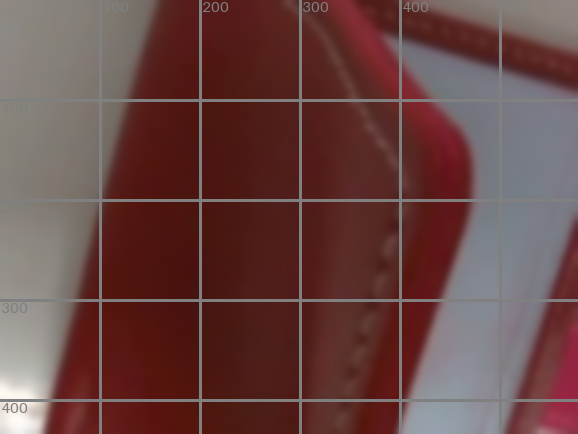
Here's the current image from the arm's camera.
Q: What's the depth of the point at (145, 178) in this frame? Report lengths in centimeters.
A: 12.8
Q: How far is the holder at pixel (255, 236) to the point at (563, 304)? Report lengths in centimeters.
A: 6.2
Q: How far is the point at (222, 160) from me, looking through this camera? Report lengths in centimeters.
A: 12.4
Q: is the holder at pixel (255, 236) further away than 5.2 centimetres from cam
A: yep
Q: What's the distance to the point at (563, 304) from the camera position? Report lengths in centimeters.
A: 14.9
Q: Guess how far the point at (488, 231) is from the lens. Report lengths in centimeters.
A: 14.4
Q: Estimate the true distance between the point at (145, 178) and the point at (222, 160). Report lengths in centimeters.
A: 1.3
